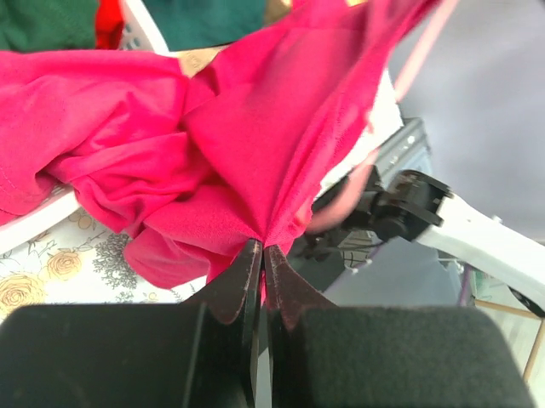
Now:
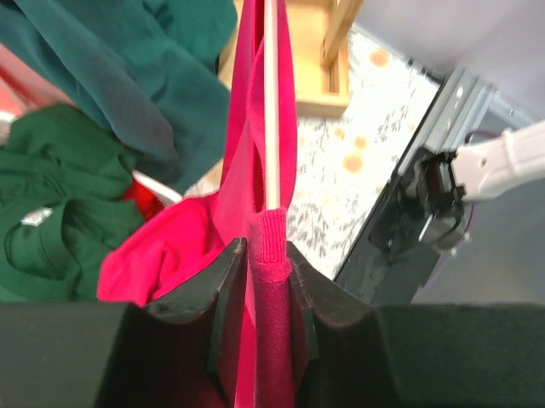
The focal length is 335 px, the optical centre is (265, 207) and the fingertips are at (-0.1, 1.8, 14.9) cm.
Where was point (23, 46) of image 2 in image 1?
out of view
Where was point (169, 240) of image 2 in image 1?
[135, 95]
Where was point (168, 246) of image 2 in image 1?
[129, 103]
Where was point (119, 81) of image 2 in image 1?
out of view
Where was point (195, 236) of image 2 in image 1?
[164, 115]
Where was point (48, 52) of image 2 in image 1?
out of view
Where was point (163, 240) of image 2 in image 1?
[127, 91]
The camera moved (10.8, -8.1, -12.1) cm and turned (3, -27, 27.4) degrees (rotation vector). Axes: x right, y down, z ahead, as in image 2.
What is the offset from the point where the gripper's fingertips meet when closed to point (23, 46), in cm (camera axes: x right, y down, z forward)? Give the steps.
Match in image 1: out of view, so can't triangulate
Estimated depth ~ 25.3 cm
Right of the camera ~ -18.6 cm
Down from the camera ~ -12.3 cm
From the fingertips = (right, down, depth) - fingertips = (-18.6, -12.3, 25.3) - (-0.1, 1.8, 14.9) = (-18.5, -14.1, 10.4) cm
Would the fingertips close on that exact spot? no
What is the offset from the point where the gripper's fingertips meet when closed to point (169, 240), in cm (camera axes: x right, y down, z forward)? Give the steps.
Match in image 1: (135, 95)
Lens distortion: small
With the camera's turn undone = (135, 95) rotated by (-3, 27, -27.4) degrees = (265, 152)
Parallax in x = 265 - 169 = 96 px
Pixels from centre = 265 - 265 = 0 px
Depth = (focal length * move right - pixels from centre * move ahead) / parallax = (335 * 10.8 - 0 * (-12.1)) / 96 = (3618 - 0) / 96 = 3618 / 96 = 37.7 cm
Right of the camera = (x - centre x) * depth / focal length = (169 - 265) * 37.7 / 335 = -10.8 cm
Down from the camera = (y - centre y) * depth / focal length = (240 - 207) * 37.7 / 335 = 3.7 cm
From the fingertips = (right, down, depth) - fingertips = (-10.8, 3.7, 37.7) - (-0.1, 1.8, 14.9) = (-10.7, 1.9, 22.8) cm
Would the fingertips close on that exact spot? no
